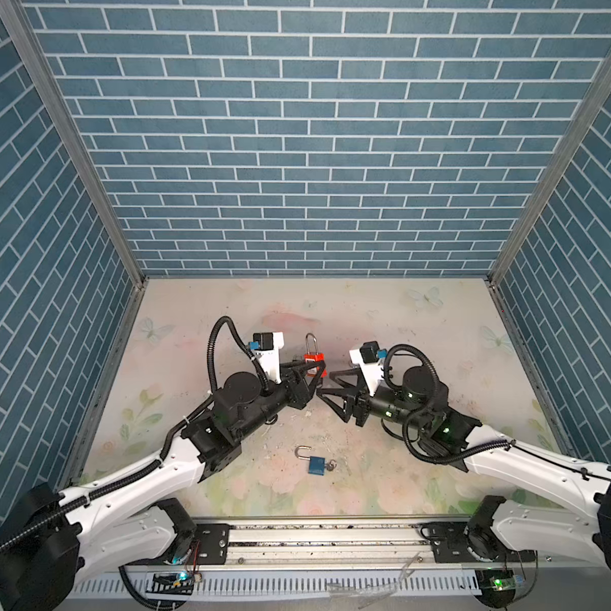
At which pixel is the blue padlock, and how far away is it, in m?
(316, 465), 0.842 m
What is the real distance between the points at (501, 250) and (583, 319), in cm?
38.4
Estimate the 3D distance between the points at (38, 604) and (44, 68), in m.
0.943
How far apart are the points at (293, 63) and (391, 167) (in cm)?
34.6
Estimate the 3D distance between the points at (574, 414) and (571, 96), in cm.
74.9
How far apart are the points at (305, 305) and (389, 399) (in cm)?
54.5
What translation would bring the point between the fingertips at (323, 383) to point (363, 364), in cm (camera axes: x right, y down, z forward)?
6.8, -4.8, -7.5
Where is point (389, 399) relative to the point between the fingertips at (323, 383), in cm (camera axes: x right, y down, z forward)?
11.5, 1.6, -7.1
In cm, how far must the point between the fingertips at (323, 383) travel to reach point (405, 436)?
18.4
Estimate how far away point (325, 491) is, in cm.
82.2
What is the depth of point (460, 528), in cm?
76.6
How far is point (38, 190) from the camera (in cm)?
80.5
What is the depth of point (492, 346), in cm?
107.5
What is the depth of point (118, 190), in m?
1.024
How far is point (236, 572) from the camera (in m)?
0.726
